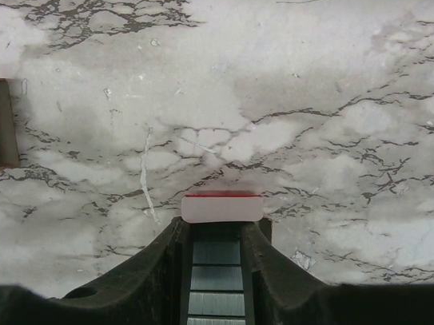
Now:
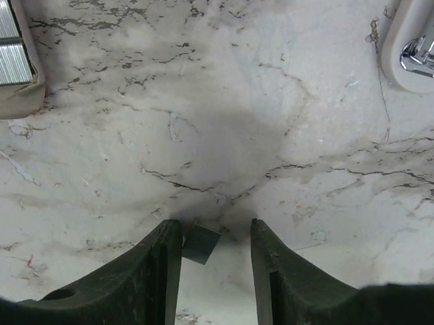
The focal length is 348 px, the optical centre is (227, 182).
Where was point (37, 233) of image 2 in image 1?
out of view
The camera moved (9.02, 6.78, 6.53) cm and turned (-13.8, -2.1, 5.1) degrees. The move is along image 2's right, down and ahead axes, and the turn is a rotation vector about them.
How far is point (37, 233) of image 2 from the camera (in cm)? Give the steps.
In image 1: out of view, so can't triangulate
Depth ≈ 15.5 cm
